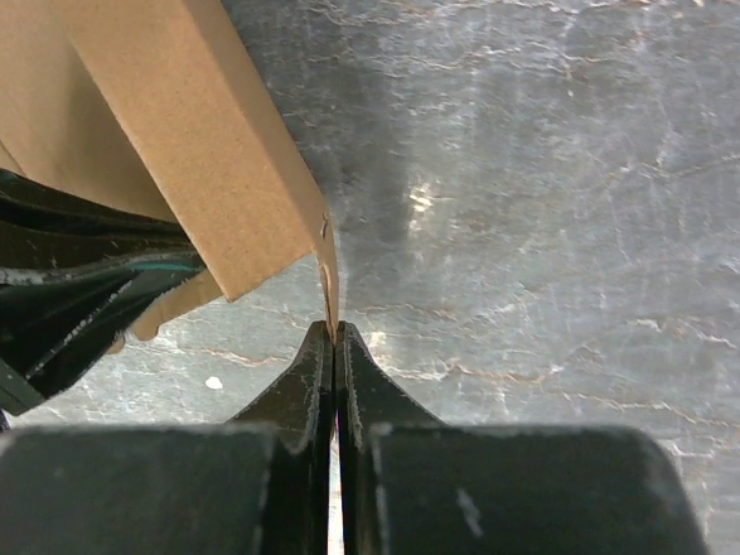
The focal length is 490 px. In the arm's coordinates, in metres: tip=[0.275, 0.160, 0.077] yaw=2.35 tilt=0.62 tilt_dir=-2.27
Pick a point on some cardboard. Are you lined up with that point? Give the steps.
Cardboard: pixel (111, 87)
Going straight down, the gripper lands at: (343, 276)
Error right in the picture ≈ -0.046 m
Error up in the picture ≈ 0.069 m
Picture right, in the arm's axes = (cos(yaw), sin(yaw)) = (cos(2.35), sin(2.35)) = (-0.703, 0.711)
Picture up, in the arm's axes = (-sin(yaw), cos(yaw)) = (-0.711, -0.703)
Move = error right × picture right + error up × picture up = -0.046 × (-0.703, 0.711) + 0.069 × (-0.711, -0.703) = (-0.017, -0.081) m
New position = tip + move = (0.275, 0.160) + (-0.017, -0.081) = (0.258, 0.079) m
Distance to move = √((-0.017)² + (-0.081)²) = 0.083 m
Lined up (within 0.02 m)? 0.083 ≥ 0.02, so no
